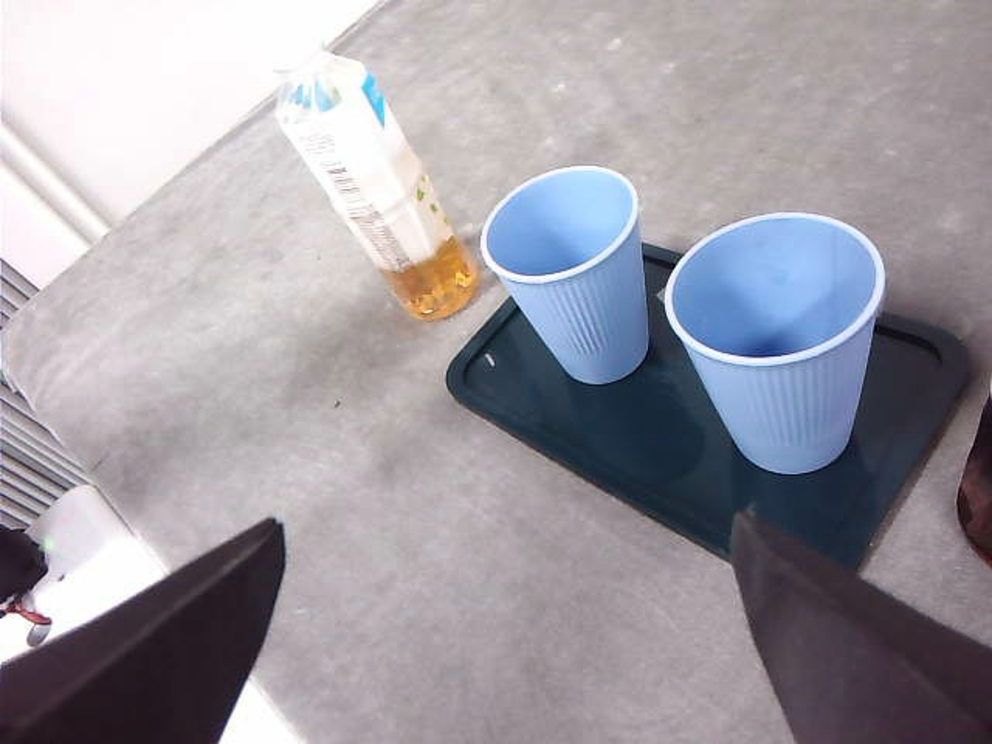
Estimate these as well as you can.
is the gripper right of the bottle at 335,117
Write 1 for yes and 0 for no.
1
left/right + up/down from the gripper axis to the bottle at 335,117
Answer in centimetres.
Shift 9.5 centimetres to the left and 6.2 centimetres up.
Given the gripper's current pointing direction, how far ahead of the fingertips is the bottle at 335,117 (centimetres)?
Roughly 30.4 centimetres ahead of the tips.
